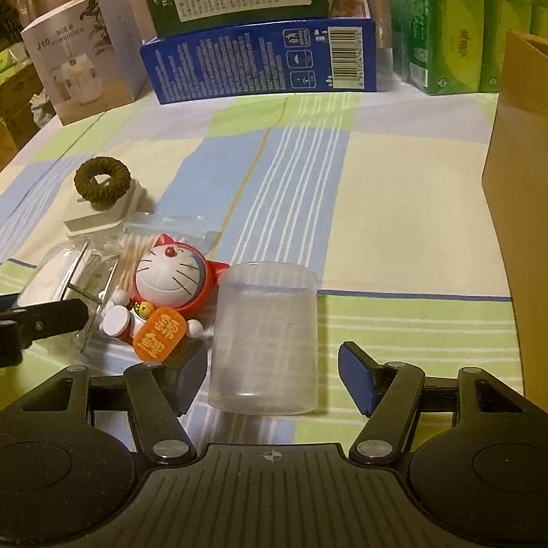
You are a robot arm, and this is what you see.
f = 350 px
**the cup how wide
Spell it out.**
Five centimetres

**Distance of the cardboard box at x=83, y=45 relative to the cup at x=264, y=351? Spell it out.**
Forty-six centimetres

